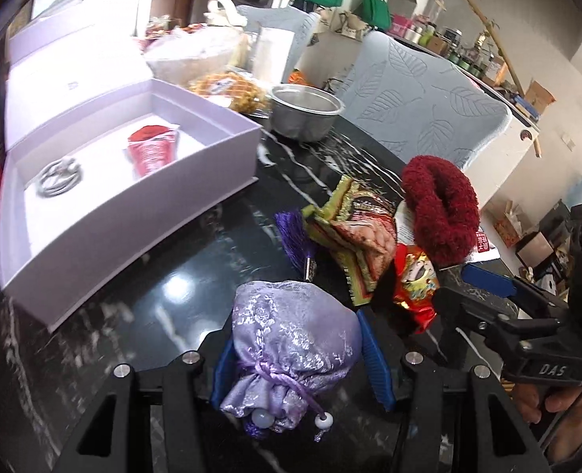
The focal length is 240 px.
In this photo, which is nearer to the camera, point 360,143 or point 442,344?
point 442,344

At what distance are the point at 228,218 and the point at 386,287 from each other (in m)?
0.139

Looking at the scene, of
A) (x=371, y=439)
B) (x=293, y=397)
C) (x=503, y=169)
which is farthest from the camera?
(x=503, y=169)

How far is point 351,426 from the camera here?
0.365ft

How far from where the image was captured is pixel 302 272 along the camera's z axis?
6.74 inches

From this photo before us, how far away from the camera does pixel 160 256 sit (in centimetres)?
15.7

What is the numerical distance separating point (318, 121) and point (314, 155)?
0.137ft

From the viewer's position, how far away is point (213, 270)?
0.529 feet

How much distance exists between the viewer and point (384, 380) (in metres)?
0.067

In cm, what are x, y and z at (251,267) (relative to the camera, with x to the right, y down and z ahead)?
(-2.8, 2.2, 16.9)

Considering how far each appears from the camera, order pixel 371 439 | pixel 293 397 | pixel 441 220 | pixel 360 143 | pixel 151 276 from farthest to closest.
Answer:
pixel 360 143
pixel 441 220
pixel 151 276
pixel 371 439
pixel 293 397

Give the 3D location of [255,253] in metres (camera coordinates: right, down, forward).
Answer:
(-0.026, 0.012, 0.177)

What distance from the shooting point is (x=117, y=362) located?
0.344 feet

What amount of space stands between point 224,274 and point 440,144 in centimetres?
54.8

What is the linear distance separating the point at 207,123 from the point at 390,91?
1.687 feet

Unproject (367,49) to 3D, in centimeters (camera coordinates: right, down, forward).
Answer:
(20.1, -51.7, 50.1)

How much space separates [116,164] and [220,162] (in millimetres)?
136

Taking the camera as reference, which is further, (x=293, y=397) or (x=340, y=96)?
(x=340, y=96)

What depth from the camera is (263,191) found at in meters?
0.220

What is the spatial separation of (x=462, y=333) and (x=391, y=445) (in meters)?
0.121

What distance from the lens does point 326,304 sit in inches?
3.89

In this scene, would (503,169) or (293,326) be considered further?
(503,169)

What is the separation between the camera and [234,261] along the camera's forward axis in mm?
169
